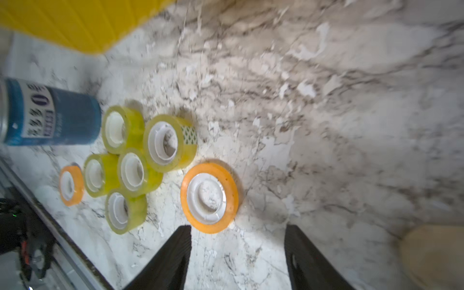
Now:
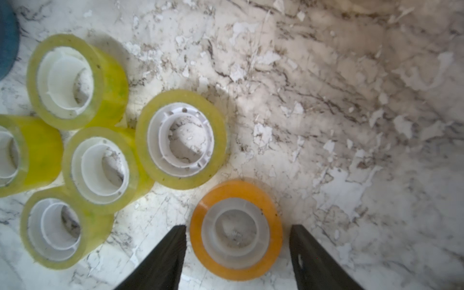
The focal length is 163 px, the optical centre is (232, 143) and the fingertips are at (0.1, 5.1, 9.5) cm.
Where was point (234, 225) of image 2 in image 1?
[209, 196]
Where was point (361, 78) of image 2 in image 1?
[265, 68]
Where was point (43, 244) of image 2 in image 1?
[115, 220]
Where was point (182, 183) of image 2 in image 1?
[167, 168]
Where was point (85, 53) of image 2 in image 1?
[120, 111]
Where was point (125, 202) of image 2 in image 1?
[147, 188]
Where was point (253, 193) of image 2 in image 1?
[211, 168]
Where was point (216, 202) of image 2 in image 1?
[191, 180]
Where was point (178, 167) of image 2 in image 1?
[165, 159]
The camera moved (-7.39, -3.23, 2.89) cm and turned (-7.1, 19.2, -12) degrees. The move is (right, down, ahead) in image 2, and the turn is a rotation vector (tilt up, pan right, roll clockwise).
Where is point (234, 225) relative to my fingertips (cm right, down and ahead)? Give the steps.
Match in image 1: (209, 196)
Lens distortion: small
With the camera's turn undone = (209, 196) rotated by (7.1, -19.2, 12) degrees = (140, 167)
Shift in x = 140 - 234 = -94 px
Pixels from centre = 140 - 232 = -92 px
Depth = (focal length × move right - pixels from centre × move ahead) / shift = (163 × (-7.39) - (-92) × 2.89) / (-94) = (-1204.57 - (-265.88)) / (-94) = -938.69 / (-94) = 10.0 cm
Right of the camera ≈ 0.1 cm
Down from the camera ≈ 4.7 cm
Offset = (right, down, depth) - fingertips = (0.1, 4.7, 10.0) - (0.1, 5.1, 9.5) = (0.0, -0.4, 0.5) cm
If I closed now, would that point be between the fingertips? maybe
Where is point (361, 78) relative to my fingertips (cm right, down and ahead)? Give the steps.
Match in image 1: (265, 68)
Lens distortion: small
With the camera's turn undone = (265, 68) rotated by (7.1, -19.2, 12) degrees = (228, 48)
Shift in x = 228 - 361 = -133 px
Pixels from centre = 228 - 232 = -4 px
Depth = (focal length × move right - pixels from centre × move ahead) / shift = (163 × (-7.39) - (-4) × 2.89) / (-133) = (-1204.57 - (-11.56)) / (-133) = -1193.01 / (-133) = 9.0 cm
Right of the camera ≈ 7.1 cm
Down from the camera ≈ -3.4 cm
Offset = (right, down, depth) - fingertips = (7.1, -3.4, 9.0) - (0.1, 5.1, 9.5) = (7.0, -8.5, -0.5) cm
If I closed now, would that point be between the fingertips? no
